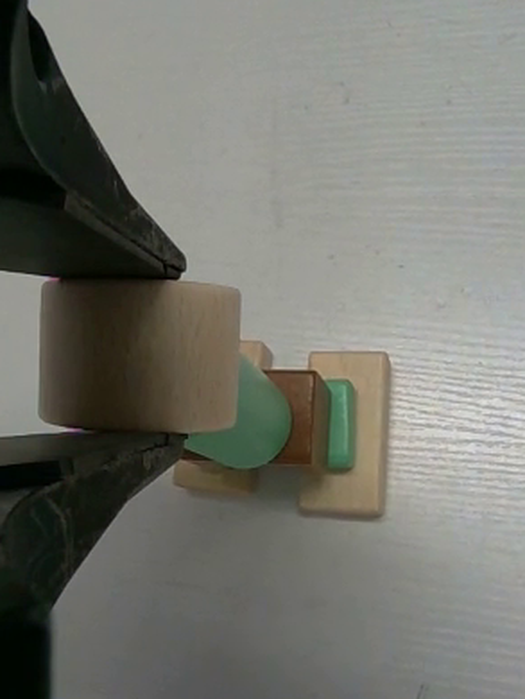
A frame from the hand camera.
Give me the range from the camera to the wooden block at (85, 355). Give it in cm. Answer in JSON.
{"answer_cm": 13.5}
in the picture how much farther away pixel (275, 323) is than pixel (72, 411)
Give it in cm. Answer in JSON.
{"answer_cm": 15.7}
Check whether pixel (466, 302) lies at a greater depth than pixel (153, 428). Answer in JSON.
{"answer": true}
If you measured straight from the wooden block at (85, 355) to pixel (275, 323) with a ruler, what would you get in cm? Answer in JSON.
{"answer_cm": 16.4}
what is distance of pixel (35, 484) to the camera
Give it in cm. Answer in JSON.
{"answer_cm": 7.3}
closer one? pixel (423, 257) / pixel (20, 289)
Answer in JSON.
{"answer": "pixel (423, 257)"}
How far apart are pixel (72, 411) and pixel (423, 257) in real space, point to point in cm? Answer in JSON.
{"answer_cm": 18.7}
